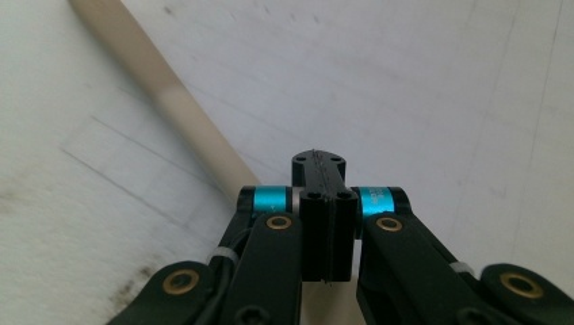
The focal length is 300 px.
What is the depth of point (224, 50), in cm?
16.2
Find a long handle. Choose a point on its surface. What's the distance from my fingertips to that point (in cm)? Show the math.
Where the fingertips would meet: pixel (312, 181), depth: about 11.4 cm
Long handle: pixel (106, 16), depth: about 16.8 cm
Forward = object depth - fingertip depth = 16.8 - 11.4 = 5.4 cm
Right of the fingertips: about -11.4 cm
Down from the fingertips: about -9.1 cm
Distance = sqrt(forward^2 + right^2 + down^2) = sqrt(5.4^2 + (-11.4)^2 + (-9.1)^2) = 15.6 cm
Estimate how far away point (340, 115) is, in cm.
14.5
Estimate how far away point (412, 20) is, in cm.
17.7
